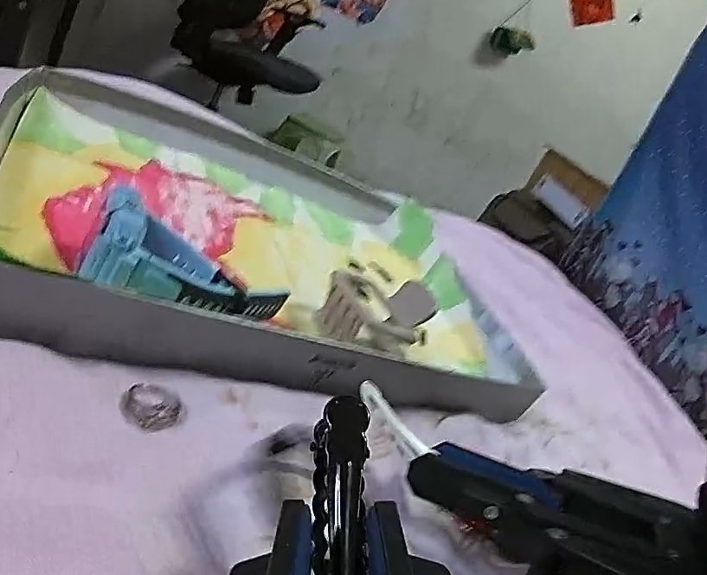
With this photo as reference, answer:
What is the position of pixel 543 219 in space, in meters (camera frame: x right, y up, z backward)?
(0.640, 0.247, -1.731)

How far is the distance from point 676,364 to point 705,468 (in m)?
0.806

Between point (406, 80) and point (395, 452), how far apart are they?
2393 mm

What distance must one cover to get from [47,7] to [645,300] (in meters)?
2.229

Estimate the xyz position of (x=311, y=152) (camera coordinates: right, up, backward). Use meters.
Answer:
(-0.171, 0.563, -2.168)

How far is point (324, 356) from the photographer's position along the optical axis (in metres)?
0.228

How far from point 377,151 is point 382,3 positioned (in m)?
0.740

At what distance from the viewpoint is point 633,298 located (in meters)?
1.361

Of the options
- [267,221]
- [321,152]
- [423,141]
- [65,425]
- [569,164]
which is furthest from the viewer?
[423,141]

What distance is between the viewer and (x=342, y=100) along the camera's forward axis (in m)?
2.331

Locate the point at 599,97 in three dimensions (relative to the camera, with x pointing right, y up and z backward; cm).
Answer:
(142.0, 116.5, -276.0)

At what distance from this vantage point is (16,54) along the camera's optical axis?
0.803 metres

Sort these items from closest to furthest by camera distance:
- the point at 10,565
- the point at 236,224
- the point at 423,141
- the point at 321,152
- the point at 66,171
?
the point at 10,565
the point at 66,171
the point at 236,224
the point at 321,152
the point at 423,141

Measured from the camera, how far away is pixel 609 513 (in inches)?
7.59

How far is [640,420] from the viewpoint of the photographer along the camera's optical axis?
0.524 m

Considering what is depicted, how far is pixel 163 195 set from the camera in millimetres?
320

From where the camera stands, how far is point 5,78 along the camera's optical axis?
16.56 inches

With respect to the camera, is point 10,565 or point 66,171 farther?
point 66,171

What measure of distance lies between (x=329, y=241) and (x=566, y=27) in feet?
8.865

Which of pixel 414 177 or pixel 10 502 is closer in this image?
pixel 10 502

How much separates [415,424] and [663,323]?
50.29 inches

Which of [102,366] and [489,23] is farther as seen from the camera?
[489,23]

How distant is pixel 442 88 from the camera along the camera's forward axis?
2.454 meters
